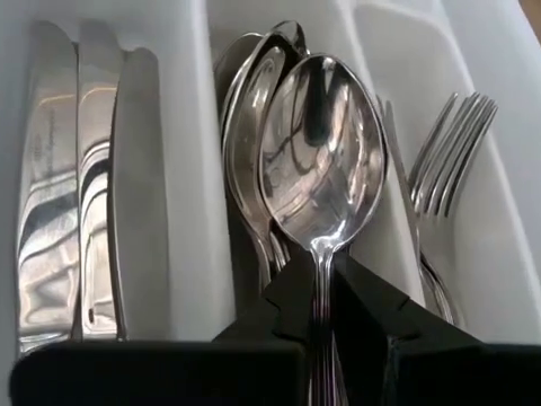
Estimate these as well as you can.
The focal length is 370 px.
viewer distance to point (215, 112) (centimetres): 10.1
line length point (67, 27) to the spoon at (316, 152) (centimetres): 10.4
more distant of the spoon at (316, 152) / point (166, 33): point (166, 33)
